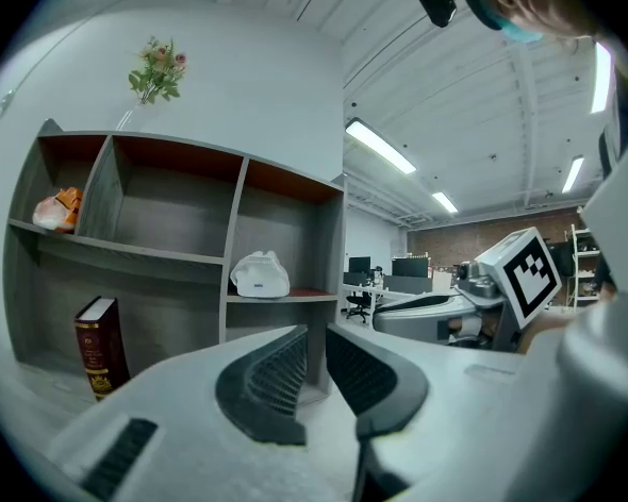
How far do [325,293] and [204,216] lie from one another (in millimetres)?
365

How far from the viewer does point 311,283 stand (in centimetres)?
49.0

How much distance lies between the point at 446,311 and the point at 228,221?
45.2 cm

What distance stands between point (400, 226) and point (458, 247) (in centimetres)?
187.8

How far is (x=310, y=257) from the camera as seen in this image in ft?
1.619

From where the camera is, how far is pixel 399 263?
2.376 metres

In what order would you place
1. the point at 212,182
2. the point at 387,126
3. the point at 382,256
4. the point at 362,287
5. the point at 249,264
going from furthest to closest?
the point at 382,256 → the point at 362,287 → the point at 387,126 → the point at 212,182 → the point at 249,264

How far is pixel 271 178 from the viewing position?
36.2 centimetres

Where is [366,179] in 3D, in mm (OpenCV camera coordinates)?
(1035, -1408, 2914)

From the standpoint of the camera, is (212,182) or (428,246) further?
(428,246)

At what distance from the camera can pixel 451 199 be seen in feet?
10.255

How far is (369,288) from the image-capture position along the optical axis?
8.671 ft

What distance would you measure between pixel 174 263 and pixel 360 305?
11.570 ft

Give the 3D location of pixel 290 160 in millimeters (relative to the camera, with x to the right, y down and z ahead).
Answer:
(-77, -297, 478)

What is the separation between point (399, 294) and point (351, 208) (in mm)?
2528

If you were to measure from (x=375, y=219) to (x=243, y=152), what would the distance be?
4.583 m

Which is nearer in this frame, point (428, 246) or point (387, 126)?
point (387, 126)

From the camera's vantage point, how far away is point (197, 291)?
1.075ft

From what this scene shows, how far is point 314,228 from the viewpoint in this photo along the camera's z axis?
1.660 feet

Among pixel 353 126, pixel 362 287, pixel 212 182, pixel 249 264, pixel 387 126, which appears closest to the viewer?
pixel 249 264

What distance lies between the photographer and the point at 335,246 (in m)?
0.419

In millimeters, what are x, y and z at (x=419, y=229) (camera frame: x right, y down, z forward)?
(3385, -692, 4595)

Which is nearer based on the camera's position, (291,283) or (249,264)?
(249,264)
